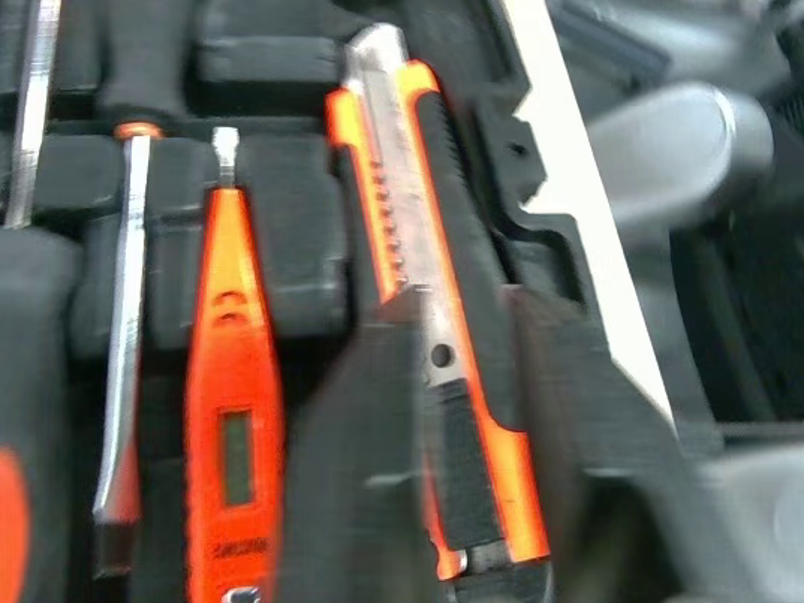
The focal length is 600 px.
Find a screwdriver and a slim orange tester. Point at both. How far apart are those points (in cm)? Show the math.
Screwdriver: pixel (125, 347), depth ≈ 11.6 cm
Slim orange tester: pixel (228, 407), depth ≈ 11.2 cm
Offset across the image ≈ 2.4 cm
Depth offset = 11.6 − 11.2 = 0.4 cm
Total distance = √(offset across the image² + depth offset²) = √(2.4² + 0.4²) = 2.4 cm
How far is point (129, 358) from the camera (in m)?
0.116
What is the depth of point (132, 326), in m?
0.119
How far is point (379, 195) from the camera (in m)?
0.139
